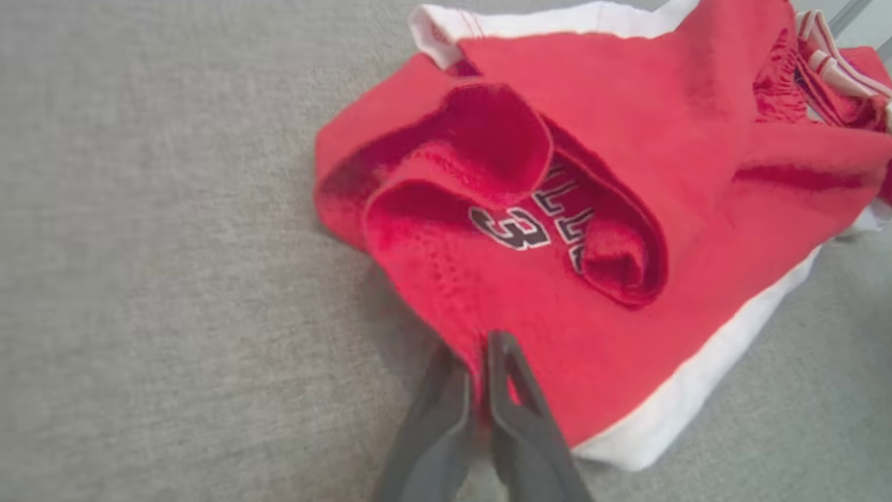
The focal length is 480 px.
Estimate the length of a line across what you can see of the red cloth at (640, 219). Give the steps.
Physical size ≈ 12.0 cm
Edges: (511, 39), (717, 326)
Size in pixels = sqrt((717 - 511)^2 + (326 - 39)^2) = 353 px
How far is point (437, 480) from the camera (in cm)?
6.9
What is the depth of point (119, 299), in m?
0.10
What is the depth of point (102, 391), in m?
0.09
